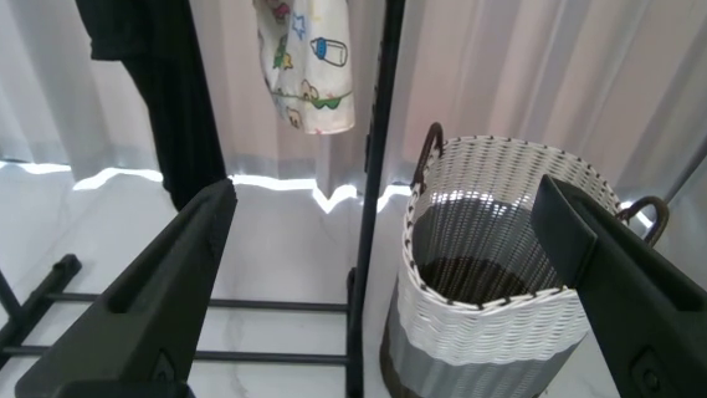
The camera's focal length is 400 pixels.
1. Point (234, 158) or point (498, 333): which one is farther away from the camera? Reply in plain English.
Probably point (234, 158).
2. Please report the distance between the lens and point (77, 204). No need to be exact. Reply in plain English.
Point (77, 204) sits about 121 centimeters away.
3. Point (507, 246) — depth? No need to be exact. Reply in plain English.
Roughly 93 centimeters from the viewpoint.
4. I'd like the distance from the camera to point (250, 282). No need to be exact. Reply in plain English.
Depth: 103 centimeters.
5. Give the depth of point (430, 328) relative to the camera. No need to be exact. Reply in plain English.
Approximately 51 centimeters.
6. Could you tell me how far apart point (430, 328) and point (507, 246) really are? No need to be exact. Reply in plain English.
Roughly 50 centimeters.
7. Is point (452, 27) more distant from the camera than 50 centimeters?
Yes.
8. How far apart, point to point, are point (498, 333) and point (234, 158)? No need to be exact. Reply in plain English.
113 centimeters or so.
